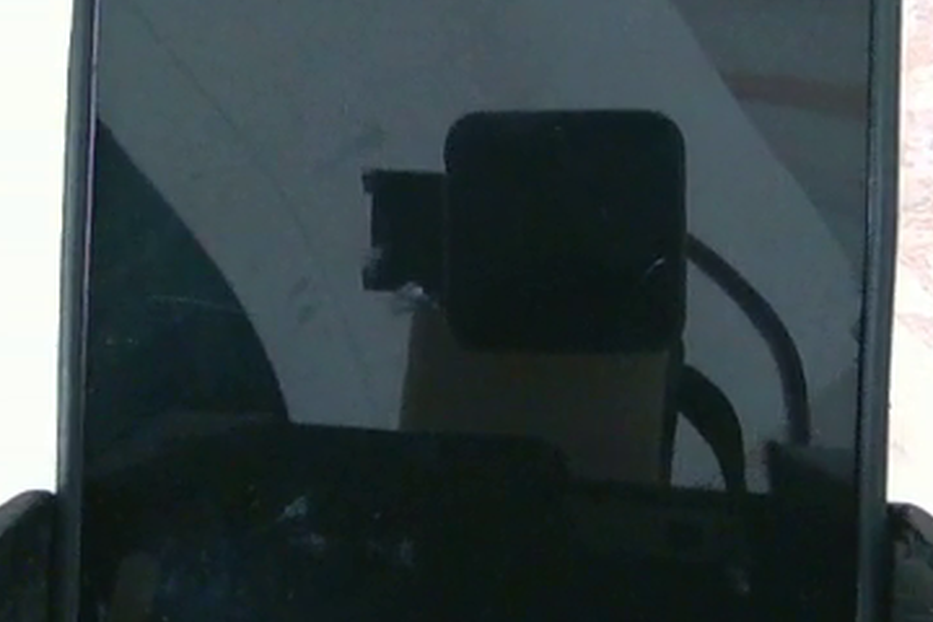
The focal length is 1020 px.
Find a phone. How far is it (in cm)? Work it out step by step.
Pixel: (369, 599)
Endpoints: (68, 203), (892, 221)
Size in the image = √((892 - 68)² + (221 - 203)²) = 824 px
Physical size ≈ 7.2 cm
Depth = focal length × physical size / size in the image = 1020 × 7.2 / 824 = 8.9 cm
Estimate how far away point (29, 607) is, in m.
0.086
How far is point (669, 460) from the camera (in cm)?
8.5
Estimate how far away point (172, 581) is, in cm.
8.9
